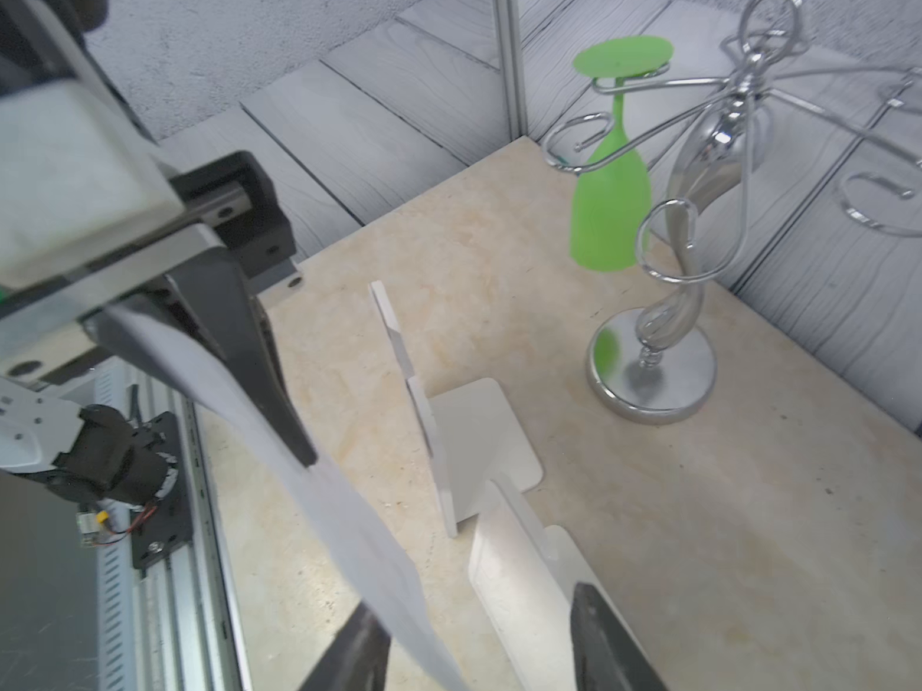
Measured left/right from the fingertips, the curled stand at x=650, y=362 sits 0.191 m to the right.
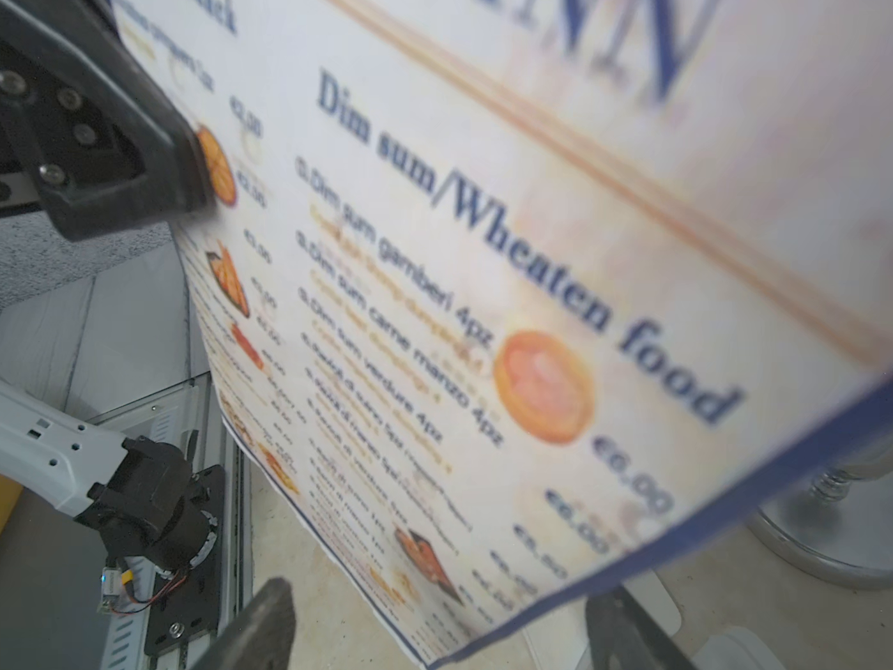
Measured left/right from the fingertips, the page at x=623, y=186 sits 0.016 m to the right.
